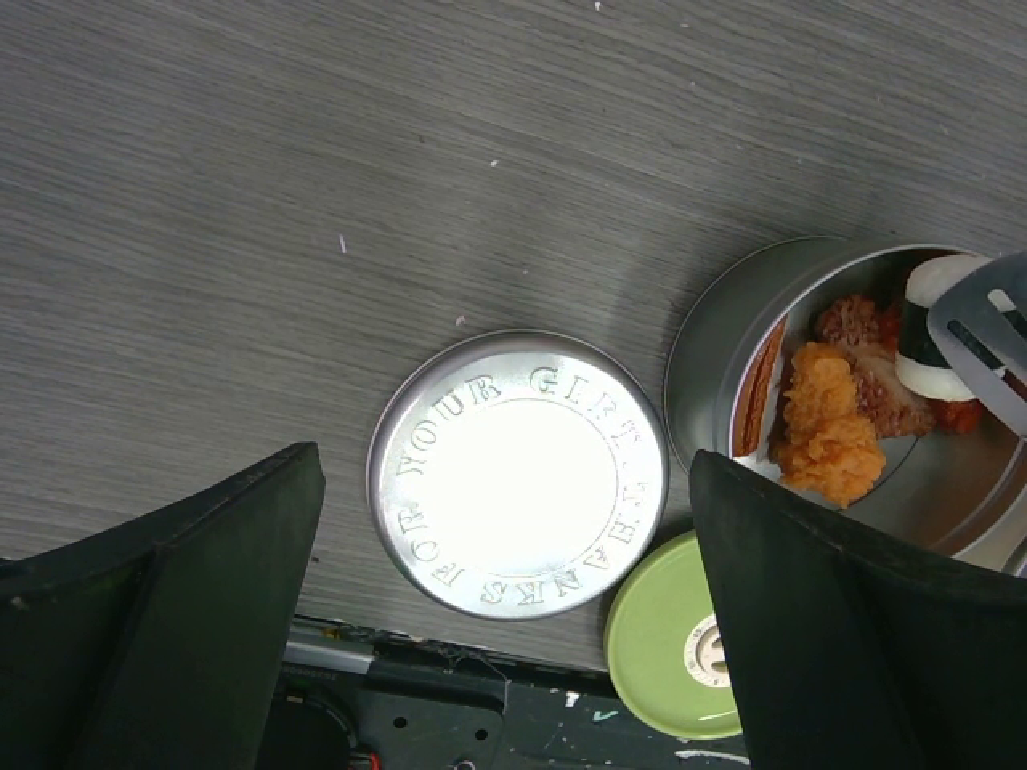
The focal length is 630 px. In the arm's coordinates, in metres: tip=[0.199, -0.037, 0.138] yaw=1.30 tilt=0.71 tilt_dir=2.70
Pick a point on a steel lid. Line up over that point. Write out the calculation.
Steel lid: at (519, 457)
Going straight down, the gripper lands at: (467, 379)
Offset right in the picture ≈ 0.022 m
Offset up in the picture ≈ -0.034 m
Picture right, in the arm's axes = (cos(yaw), sin(yaw)) = (cos(1.30), sin(1.30)) = (0.267, 0.964)
Picture up, in the arm's axes = (-sin(yaw), cos(yaw)) = (-0.964, 0.267)
Move = offset right × picture right + offset up × picture up = 0.022 × (0.267, 0.964) + (-0.034) × (-0.964, 0.267) = (0.039, 0.012) m
New position = tip + move = (0.199, -0.037) + (0.039, 0.012) = (0.238, -0.025) m
Length of the move = √(0.039² + 0.012²) = 0.041 m
Lined up to begin with (within 0.02 m)? 0.041 ≥ 0.02, so no
